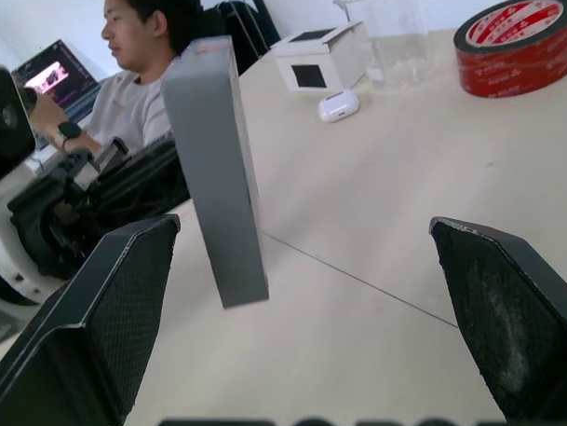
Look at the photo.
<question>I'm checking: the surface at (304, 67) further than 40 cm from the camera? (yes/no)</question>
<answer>Yes.</answer>
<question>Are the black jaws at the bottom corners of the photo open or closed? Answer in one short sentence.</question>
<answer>The jaws are open.</answer>
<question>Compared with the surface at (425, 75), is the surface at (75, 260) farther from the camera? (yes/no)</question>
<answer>No.</answer>
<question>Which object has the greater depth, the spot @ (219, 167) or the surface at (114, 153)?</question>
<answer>The surface at (114, 153).</answer>
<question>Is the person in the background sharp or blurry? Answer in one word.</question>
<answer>Blurry</answer>
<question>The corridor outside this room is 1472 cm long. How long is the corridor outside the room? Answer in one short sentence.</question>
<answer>The corridor is 1472 cm long.</answer>
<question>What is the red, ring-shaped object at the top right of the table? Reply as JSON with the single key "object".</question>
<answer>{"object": "roll of tape"}</answer>
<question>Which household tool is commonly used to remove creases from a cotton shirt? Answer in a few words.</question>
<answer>A clothes iron</answer>
